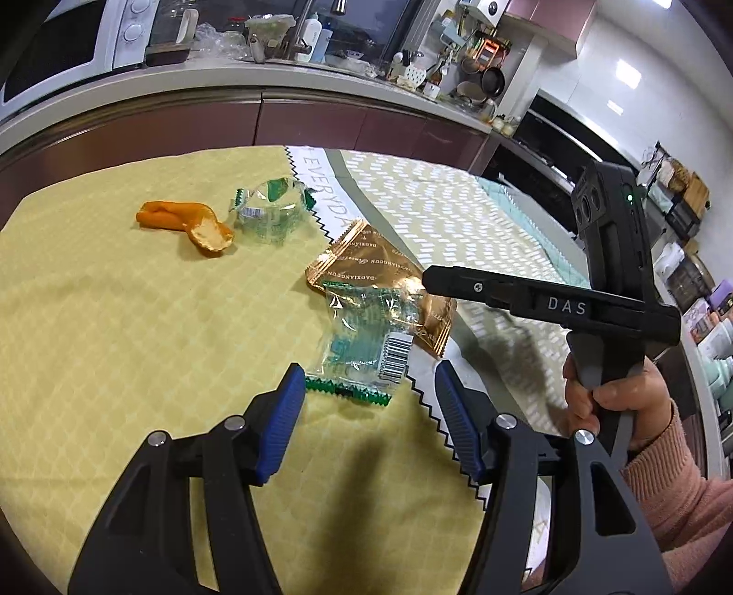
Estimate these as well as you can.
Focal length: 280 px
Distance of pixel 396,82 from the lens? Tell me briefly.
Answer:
Maybe 1.04 m.
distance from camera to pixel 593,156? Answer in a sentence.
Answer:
That's 1.29 m.
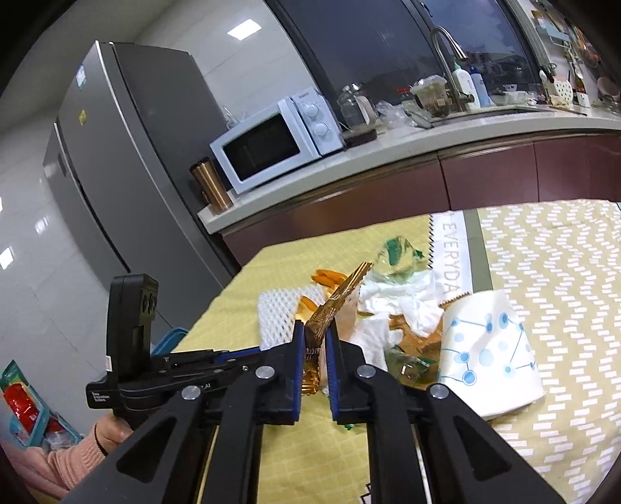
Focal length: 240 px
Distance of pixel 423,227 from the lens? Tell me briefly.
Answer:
Maybe 0.31 m.
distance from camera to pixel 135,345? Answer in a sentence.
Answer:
That's 0.13 m.
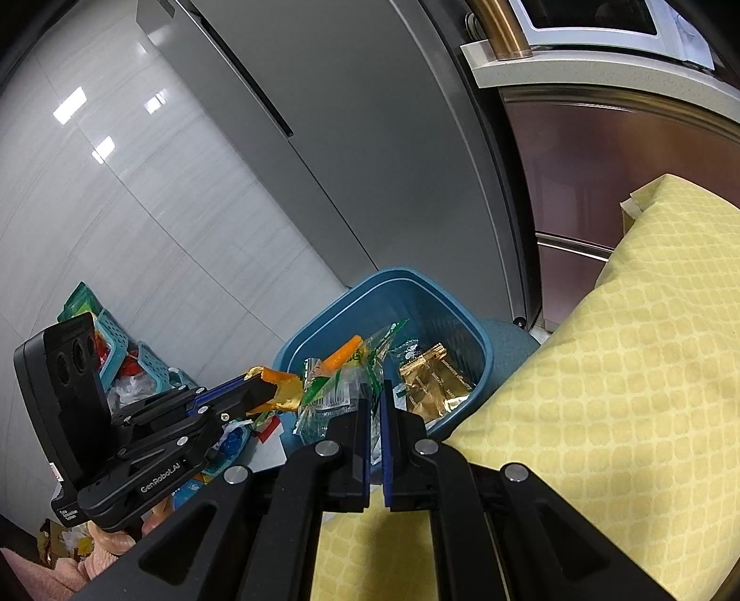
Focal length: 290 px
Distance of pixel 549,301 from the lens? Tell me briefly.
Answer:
Maybe 0.67 m.
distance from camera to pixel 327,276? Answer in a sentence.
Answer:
That's 1.40 m.
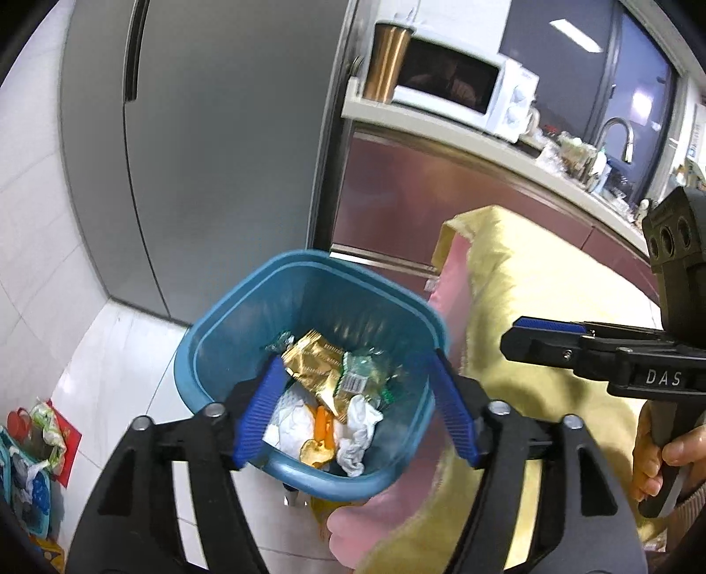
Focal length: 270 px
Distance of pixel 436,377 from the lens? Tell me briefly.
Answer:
Maybe 0.11 m.
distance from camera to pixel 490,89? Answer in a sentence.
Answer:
That's 0.54 m.
